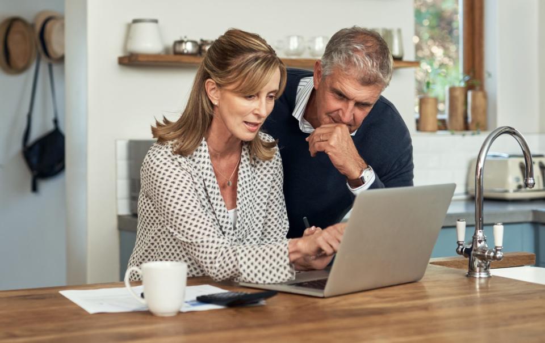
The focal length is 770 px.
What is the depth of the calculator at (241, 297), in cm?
158.8
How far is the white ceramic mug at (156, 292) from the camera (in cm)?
150.3
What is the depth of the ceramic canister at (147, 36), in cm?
358.6
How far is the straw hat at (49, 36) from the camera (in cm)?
519.1
